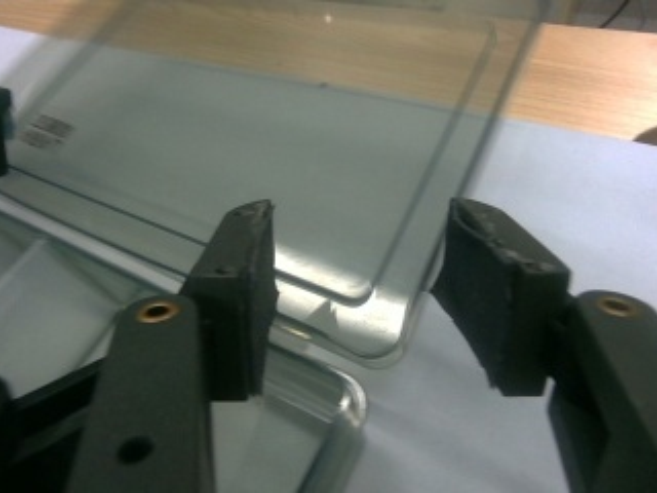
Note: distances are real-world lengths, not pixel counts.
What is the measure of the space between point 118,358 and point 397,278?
97 millimetres

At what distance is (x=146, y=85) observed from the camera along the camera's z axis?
0.24 m

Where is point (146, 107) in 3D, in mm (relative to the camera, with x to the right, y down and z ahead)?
(-93, -71, 227)

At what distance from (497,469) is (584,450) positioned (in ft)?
0.17

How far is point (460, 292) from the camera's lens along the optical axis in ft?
0.30

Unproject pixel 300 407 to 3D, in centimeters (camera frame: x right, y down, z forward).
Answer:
(-0.8, 4.6, 12.6)

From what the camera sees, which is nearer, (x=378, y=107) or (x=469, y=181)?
(x=469, y=181)

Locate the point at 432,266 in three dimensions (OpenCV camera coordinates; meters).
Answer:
(0.034, 0.006, 0.145)

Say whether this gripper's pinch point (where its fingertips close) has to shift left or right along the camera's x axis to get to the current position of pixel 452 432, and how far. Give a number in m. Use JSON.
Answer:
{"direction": "right", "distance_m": 0.024}

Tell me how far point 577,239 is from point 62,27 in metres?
0.40

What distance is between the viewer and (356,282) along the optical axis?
0.15 metres

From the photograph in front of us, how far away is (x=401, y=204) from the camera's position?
0.16 metres

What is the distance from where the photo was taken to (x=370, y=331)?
135 mm

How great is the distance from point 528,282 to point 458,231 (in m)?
0.02

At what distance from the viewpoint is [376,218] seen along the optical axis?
160mm

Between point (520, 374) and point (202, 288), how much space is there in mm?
57

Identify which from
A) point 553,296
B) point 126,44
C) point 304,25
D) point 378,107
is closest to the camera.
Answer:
point 553,296

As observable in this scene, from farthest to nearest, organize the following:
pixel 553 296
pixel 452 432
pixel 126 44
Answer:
pixel 126 44
pixel 452 432
pixel 553 296

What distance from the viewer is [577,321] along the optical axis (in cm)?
6.7

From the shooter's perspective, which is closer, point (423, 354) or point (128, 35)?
point (423, 354)

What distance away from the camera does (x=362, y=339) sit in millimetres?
134

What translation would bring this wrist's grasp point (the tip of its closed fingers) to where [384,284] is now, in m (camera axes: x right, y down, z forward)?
(0.010, 0.006, 0.032)

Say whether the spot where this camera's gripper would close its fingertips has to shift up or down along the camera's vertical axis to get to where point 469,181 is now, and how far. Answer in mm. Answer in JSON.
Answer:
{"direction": "up", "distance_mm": 30}

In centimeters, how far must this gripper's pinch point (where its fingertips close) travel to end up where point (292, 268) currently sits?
4.6

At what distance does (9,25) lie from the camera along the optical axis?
0.37 m

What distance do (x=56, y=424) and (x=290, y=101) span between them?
17.1 cm

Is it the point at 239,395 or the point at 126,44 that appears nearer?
the point at 239,395
